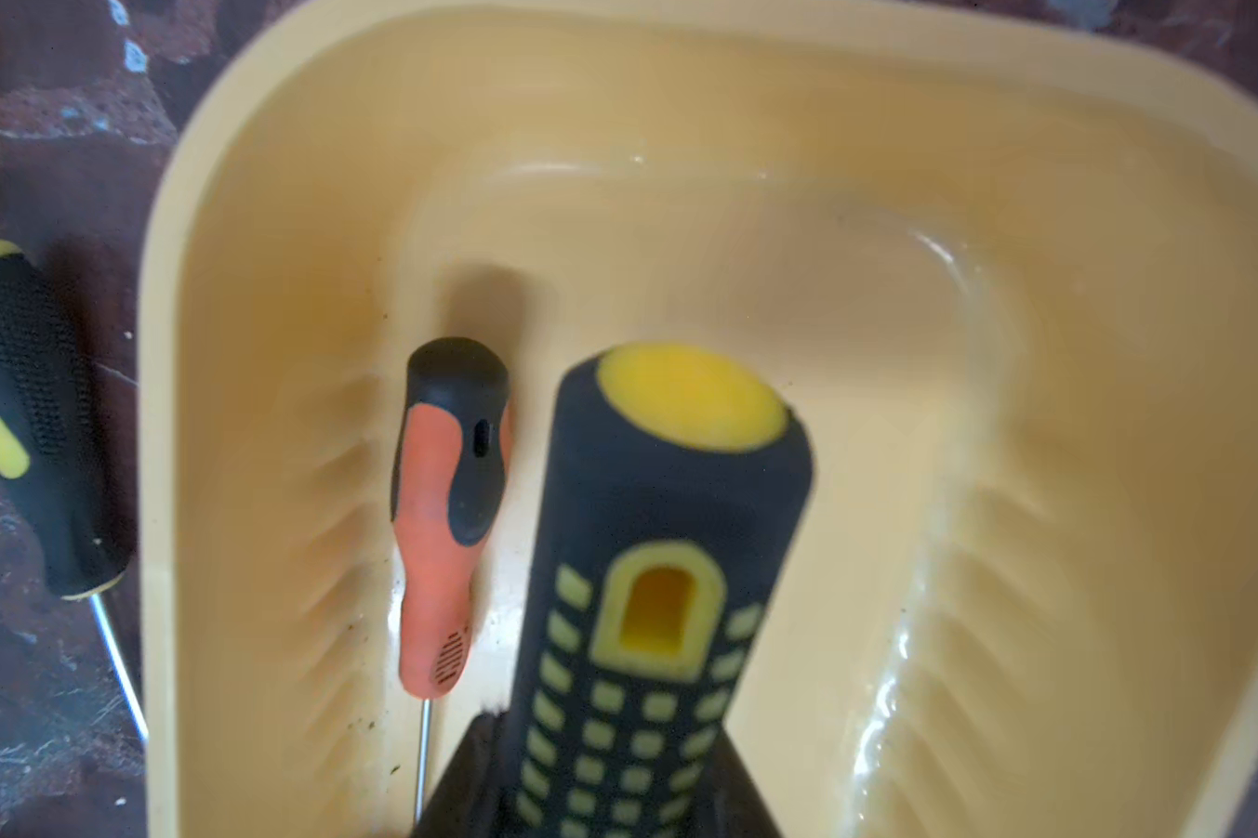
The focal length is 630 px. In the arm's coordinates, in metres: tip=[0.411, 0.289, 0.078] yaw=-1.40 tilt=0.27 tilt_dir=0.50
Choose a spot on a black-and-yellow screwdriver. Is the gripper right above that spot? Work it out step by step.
Black-and-yellow screwdriver: at (646, 591)
Where the gripper would land: (592, 736)
Offset right in the image: about 0.007 m
Offset up in the image: about 0.041 m
Image right, in the arm's axes = (cos(yaw), sin(yaw)) = (cos(-1.40), sin(-1.40)) = (0.170, -0.985)
Image up, in the arm's axes = (-sin(yaw), cos(yaw)) = (0.985, 0.170)
Move = offset right * image right + offset up * image up = 0.007 * (0.170, -0.985) + 0.041 * (0.985, 0.170) = (0.042, 0.000) m
Goal = tip + move = (0.411, 0.289) + (0.042, 0.000) = (0.453, 0.289) m
Length of the move = sqrt(0.042^2 + 0.000^2) = 0.042 m
Lined up (within 0.02 m)? 0.042 >= 0.02, so no
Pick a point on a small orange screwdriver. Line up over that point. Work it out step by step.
Small orange screwdriver: at (443, 514)
Where the gripper would land: (592, 736)
Offset right in the image: about -0.036 m
Offset up in the image: about 0.015 m
Image right, in the arm's axes = (cos(yaw), sin(yaw)) = (cos(-1.40), sin(-1.40)) = (0.170, -0.985)
Image up, in the arm's axes = (-sin(yaw), cos(yaw)) = (0.985, 0.170)
Move = offset right * image right + offset up * image up = -0.036 * (0.170, -0.985) + 0.015 * (0.985, 0.170) = (0.009, 0.038) m
Goal = tip + move = (0.411, 0.289) + (0.009, 0.038) = (0.420, 0.327) m
Length of the move = sqrt(0.009^2 + 0.038^2) = 0.039 m
Lined up to begin with (within 0.02 m)? 0.039 >= 0.02, so no
